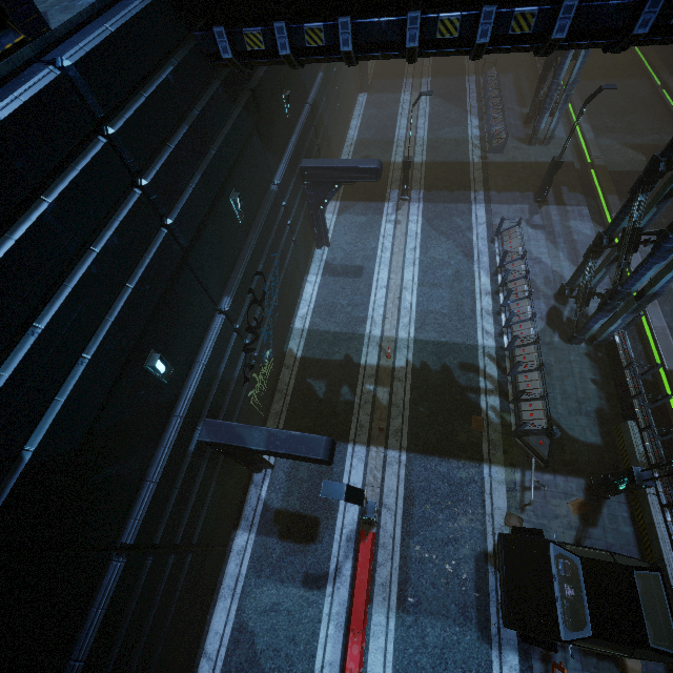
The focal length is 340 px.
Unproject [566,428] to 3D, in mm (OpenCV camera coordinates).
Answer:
(8701, 3484, 12742)

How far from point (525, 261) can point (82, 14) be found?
1673cm

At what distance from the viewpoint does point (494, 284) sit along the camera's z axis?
1655 cm

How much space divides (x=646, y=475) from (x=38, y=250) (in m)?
14.7

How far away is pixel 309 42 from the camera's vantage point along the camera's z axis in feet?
23.2

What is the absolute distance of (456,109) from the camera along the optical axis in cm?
2520

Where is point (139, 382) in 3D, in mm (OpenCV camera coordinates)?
(-4104, 952, 7004)

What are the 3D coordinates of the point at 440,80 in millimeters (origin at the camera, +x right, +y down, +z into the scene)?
(8566, -21175, 27828)

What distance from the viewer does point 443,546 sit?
11.2 m

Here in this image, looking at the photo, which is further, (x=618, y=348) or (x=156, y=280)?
(x=618, y=348)

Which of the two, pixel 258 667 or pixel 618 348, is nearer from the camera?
pixel 258 667

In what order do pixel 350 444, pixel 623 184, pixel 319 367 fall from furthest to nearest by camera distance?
pixel 623 184, pixel 319 367, pixel 350 444

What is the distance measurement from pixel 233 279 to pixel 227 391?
3.52 m

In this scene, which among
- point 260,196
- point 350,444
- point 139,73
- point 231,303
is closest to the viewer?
point 139,73

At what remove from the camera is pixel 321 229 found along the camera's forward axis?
18.1 m

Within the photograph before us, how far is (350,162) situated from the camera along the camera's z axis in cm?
1466

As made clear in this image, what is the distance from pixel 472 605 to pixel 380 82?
3515 cm

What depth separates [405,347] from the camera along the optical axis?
50.0 ft

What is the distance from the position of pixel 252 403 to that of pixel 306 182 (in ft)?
33.4

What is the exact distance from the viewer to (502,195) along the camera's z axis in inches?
781

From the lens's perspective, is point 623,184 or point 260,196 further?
point 623,184

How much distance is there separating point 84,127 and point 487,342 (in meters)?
14.8

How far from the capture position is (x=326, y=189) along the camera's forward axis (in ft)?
51.6
